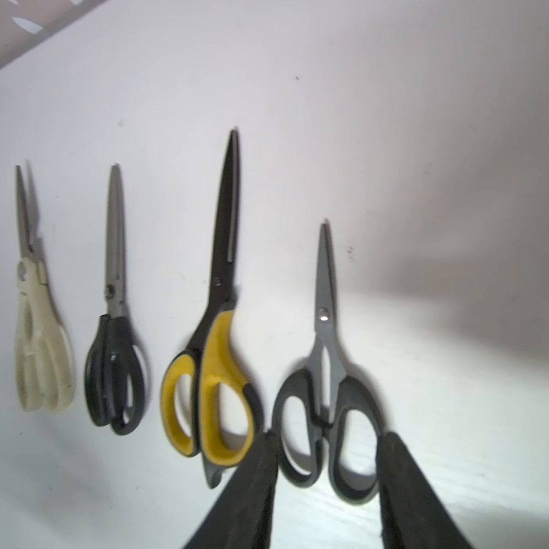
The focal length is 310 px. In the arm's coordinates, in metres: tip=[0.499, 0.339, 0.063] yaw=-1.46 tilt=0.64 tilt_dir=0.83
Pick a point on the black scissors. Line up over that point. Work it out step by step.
Black scissors: pixel (351, 395)
Going straight down, the gripper lands at: (364, 400)
Offset right in the picture ~ -0.007 m
Offset up in the picture ~ 0.001 m
Picture right, in the arm's axes = (cos(yaw), sin(yaw)) = (cos(-1.46), sin(-1.46)) = (0.111, -0.994)
Picture up, in the arm's axes = (-sin(yaw), cos(yaw)) = (0.994, 0.111)
Move = offset right * picture right + offset up * picture up = -0.007 * (0.111, -0.994) + 0.001 * (0.994, 0.111) = (0.000, 0.007) m
New position = tip + move = (0.499, 0.339) + (0.000, 0.007) = (0.499, 0.346) m
Distance to move = sqrt(0.000**2 + 0.007**2) = 0.007 m
Lined up before the move (within 0.02 m)? 0.007 < 0.02, so yes
